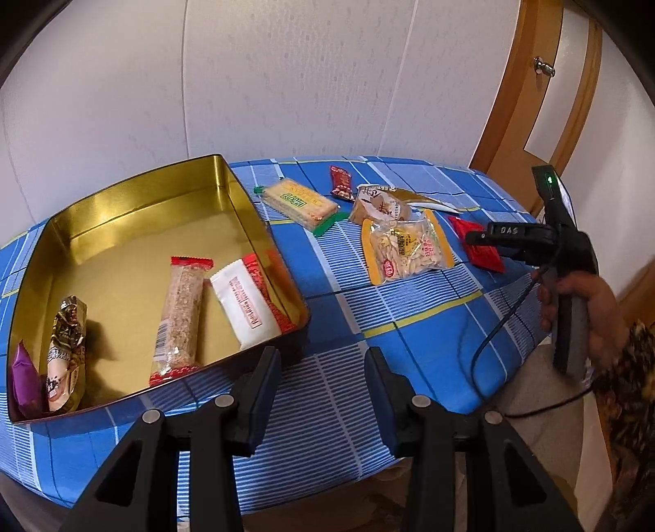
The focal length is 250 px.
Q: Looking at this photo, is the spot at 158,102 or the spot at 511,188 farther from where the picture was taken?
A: spot at 511,188
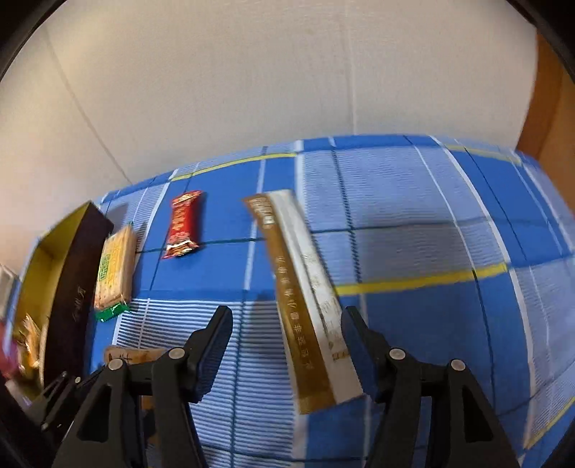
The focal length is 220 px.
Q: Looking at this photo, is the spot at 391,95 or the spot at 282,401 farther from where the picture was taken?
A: spot at 391,95
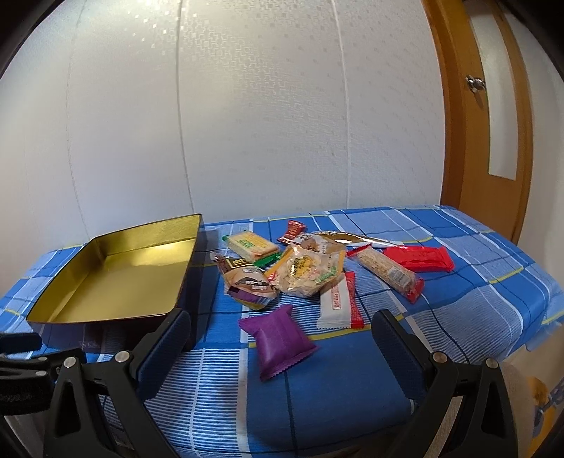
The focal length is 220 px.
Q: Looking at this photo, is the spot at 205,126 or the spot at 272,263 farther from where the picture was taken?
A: spot at 205,126
